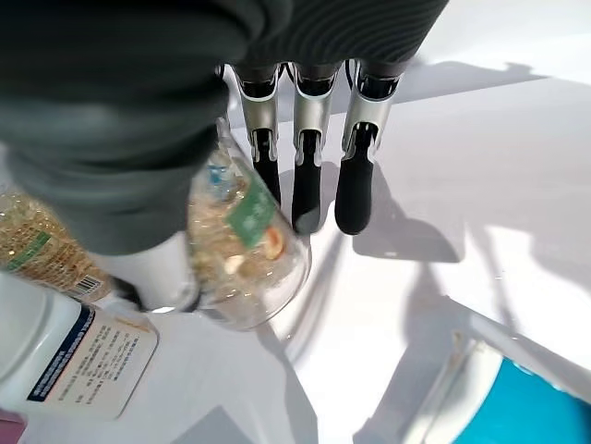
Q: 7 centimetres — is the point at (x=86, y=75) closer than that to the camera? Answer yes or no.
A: Yes
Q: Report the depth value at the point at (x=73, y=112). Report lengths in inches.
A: 1.6 inches
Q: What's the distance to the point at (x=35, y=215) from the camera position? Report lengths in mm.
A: 148 millimetres
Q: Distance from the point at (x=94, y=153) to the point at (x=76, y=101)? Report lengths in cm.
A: 0.8 centimetres
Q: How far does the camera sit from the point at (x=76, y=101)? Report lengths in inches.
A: 1.6 inches
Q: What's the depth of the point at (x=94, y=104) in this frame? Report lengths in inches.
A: 1.6 inches
